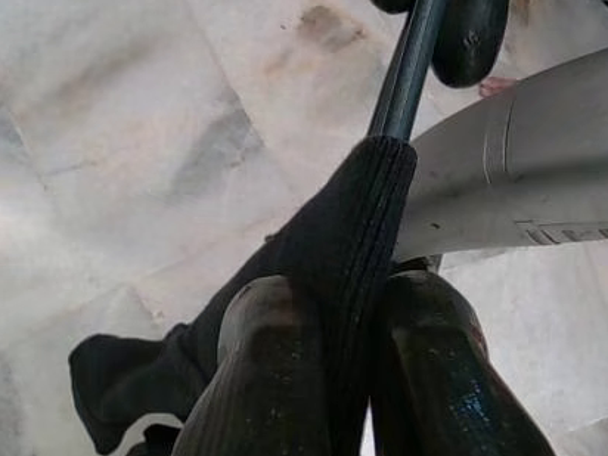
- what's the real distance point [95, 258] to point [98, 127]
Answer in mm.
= 204
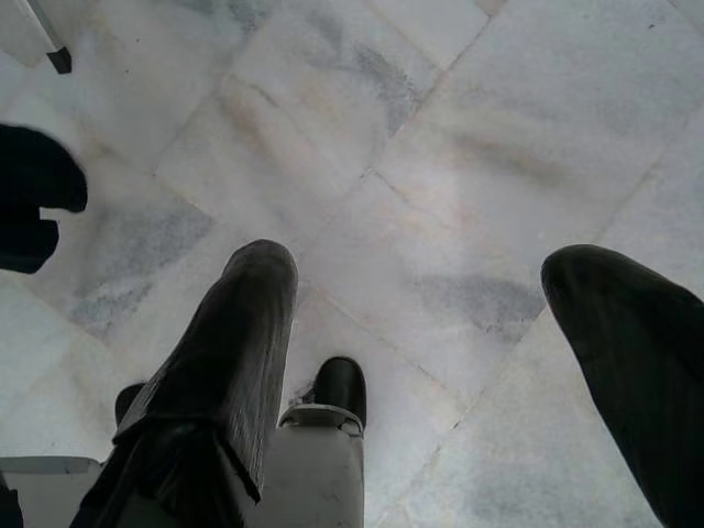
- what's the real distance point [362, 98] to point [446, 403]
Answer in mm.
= 458
